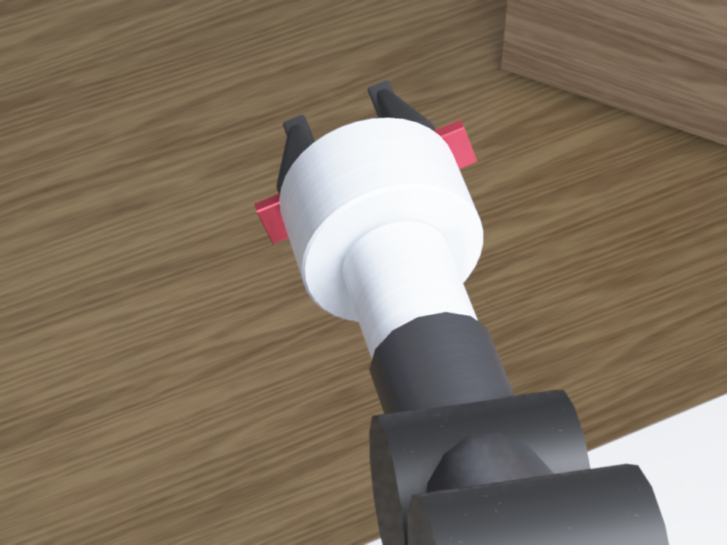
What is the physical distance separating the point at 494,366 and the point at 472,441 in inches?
2.49

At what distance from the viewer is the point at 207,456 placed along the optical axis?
237.6 cm

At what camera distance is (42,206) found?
2.603 m

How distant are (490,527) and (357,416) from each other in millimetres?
1705

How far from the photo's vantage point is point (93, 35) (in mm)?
2793

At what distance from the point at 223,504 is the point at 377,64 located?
0.672 meters

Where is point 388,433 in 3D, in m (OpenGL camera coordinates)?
(0.009, -0.059, -0.847)

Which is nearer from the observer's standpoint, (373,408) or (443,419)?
(443,419)

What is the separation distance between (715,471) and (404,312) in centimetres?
42.9

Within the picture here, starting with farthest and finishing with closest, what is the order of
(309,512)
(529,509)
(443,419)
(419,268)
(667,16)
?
(667,16) → (309,512) → (419,268) → (443,419) → (529,509)

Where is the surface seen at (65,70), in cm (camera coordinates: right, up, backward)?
(-35.6, 24.2, -275.1)

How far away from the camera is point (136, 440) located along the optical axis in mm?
2387

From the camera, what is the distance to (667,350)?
2.487 metres

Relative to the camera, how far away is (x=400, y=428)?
85.0 cm

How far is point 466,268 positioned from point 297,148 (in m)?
0.093

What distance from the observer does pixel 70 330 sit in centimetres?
248.3

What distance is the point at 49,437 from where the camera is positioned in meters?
2.386

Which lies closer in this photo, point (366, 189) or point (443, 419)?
point (443, 419)

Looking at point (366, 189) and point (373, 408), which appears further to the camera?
point (373, 408)

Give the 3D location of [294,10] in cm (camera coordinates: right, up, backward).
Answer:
(-8.5, 32.3, -283.3)

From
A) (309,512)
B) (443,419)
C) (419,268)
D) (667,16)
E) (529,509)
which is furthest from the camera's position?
(667,16)

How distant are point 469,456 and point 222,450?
1577 mm

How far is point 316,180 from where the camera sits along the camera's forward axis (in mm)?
954
